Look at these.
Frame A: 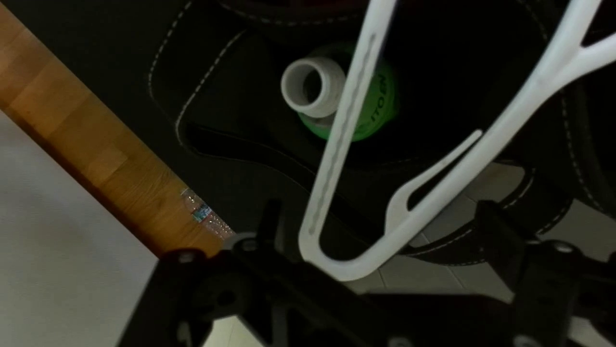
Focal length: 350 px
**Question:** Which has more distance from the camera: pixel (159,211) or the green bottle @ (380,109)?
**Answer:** pixel (159,211)

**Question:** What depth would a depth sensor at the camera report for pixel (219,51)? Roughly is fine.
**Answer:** 18 cm

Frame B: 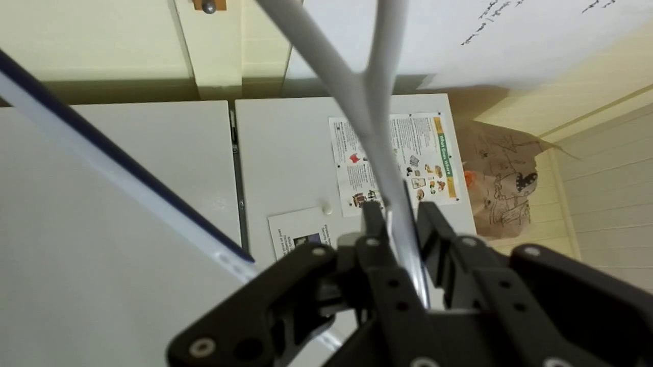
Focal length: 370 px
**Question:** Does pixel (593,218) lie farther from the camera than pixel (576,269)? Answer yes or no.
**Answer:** yes

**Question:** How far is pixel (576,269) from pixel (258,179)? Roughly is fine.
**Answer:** 66 cm

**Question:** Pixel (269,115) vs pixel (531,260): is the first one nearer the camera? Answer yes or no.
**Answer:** no

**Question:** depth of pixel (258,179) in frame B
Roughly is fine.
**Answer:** 73 cm

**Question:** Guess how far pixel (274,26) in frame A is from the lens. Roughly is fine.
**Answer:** 16 cm

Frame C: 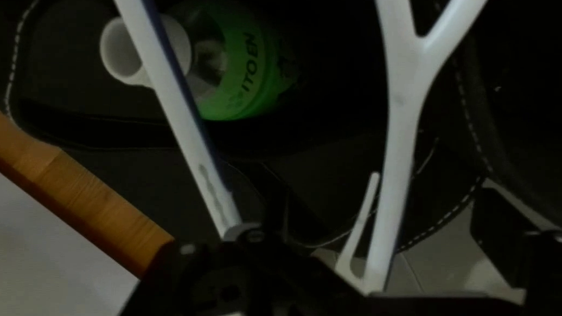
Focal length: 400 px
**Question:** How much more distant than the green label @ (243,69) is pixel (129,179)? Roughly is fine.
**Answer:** 29 cm

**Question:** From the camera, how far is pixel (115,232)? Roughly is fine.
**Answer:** 101 cm

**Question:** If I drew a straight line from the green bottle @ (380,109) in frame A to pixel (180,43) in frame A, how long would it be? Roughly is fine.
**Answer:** 12 cm

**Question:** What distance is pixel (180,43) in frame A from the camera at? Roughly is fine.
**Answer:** 18 cm

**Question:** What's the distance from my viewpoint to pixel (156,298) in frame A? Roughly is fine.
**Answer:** 9 cm

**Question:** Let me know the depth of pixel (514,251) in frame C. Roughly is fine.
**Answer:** 13 cm

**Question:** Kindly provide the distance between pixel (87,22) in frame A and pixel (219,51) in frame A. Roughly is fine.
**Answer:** 35 cm

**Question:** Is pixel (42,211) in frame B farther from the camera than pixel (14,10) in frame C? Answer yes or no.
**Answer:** yes

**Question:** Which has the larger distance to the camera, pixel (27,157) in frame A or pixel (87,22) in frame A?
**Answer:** pixel (27,157) in frame A

